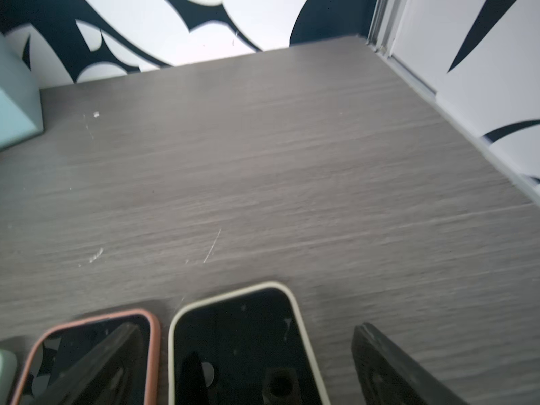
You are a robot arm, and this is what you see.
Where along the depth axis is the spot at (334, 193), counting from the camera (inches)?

7.6 in.

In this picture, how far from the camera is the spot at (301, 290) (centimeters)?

14.7 cm.

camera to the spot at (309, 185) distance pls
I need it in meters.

0.200 m.

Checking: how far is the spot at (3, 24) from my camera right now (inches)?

12.4 in.

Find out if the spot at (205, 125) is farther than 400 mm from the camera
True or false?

False.

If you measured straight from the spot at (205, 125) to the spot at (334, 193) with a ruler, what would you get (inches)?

6.5 in.

